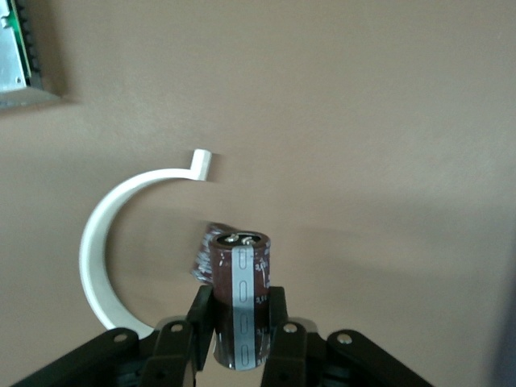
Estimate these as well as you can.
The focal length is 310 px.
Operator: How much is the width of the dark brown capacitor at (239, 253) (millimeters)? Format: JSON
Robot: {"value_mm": 24}
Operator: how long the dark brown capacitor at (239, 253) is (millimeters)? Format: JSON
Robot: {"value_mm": 65}
